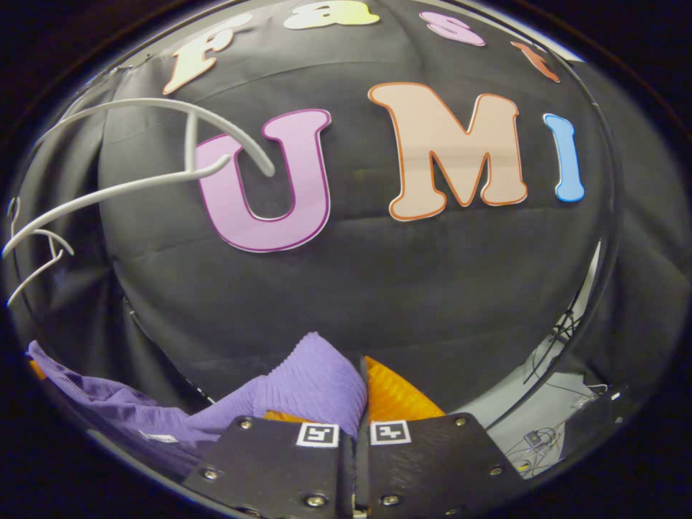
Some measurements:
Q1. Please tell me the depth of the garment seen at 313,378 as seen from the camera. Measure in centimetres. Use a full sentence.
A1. The distance between the lens and the garment seen at 313,378 is 10.2 cm.

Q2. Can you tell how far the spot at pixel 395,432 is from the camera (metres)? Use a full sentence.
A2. Along the camera's viewing axis, the spot at pixel 395,432 is 0.058 m out.

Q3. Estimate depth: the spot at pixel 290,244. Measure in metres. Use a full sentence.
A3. The estimated depth of the spot at pixel 290,244 from the camera is 0.431 m.

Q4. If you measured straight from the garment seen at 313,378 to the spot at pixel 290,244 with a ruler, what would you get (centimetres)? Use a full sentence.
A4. The distance of the garment seen at 313,378 from the spot at pixel 290,244 is about 35.6 cm.

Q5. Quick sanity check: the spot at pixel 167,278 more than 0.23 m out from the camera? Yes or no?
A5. Yes.

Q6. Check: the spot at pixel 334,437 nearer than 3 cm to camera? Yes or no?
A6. No.

